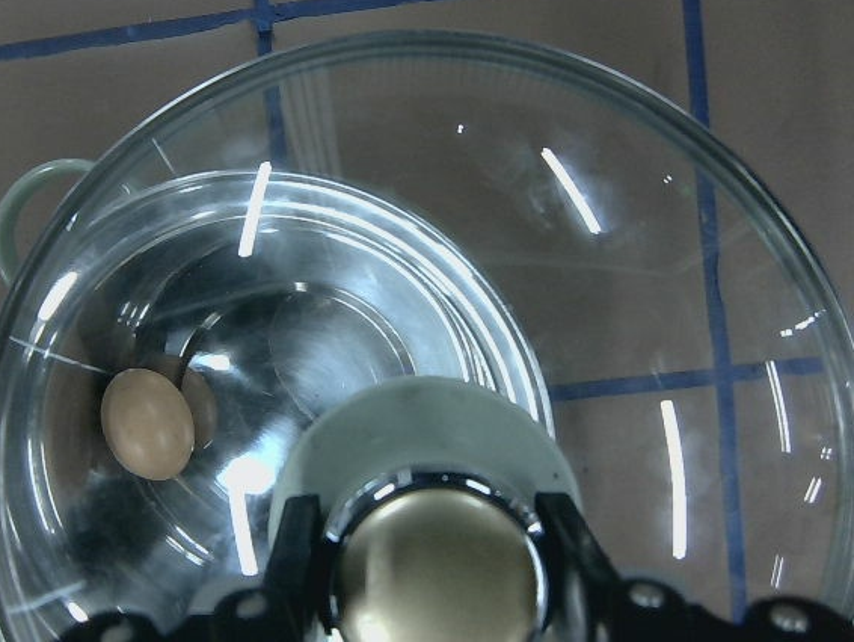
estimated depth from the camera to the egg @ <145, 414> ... 0.32 m
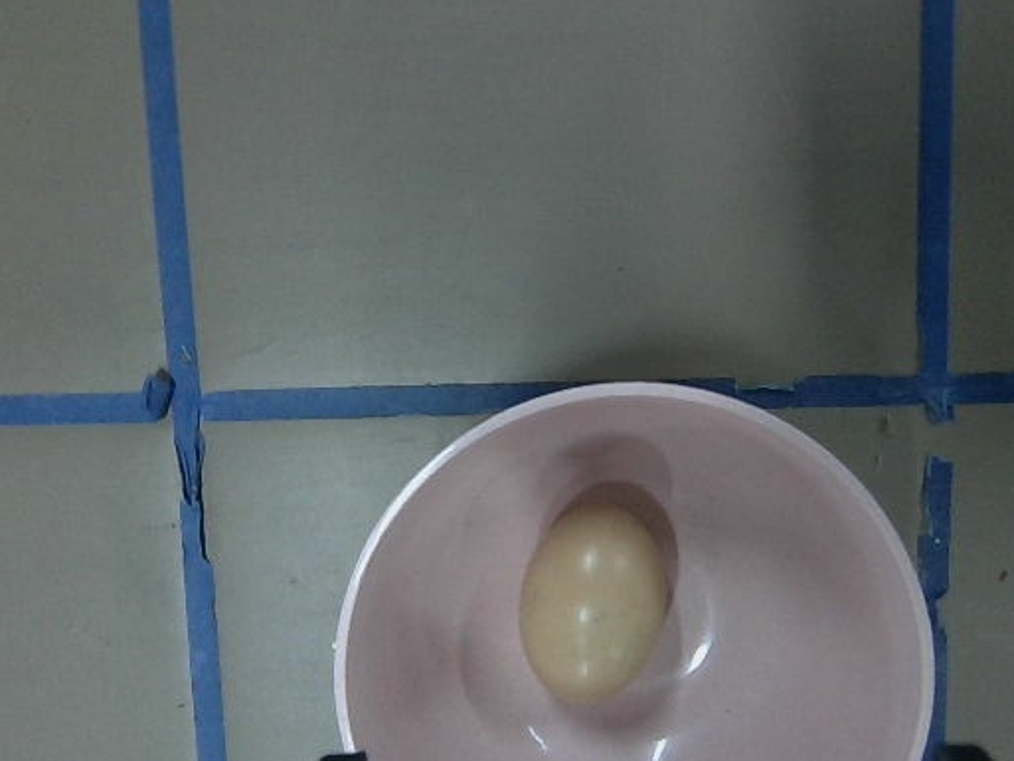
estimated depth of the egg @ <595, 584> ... 0.26 m
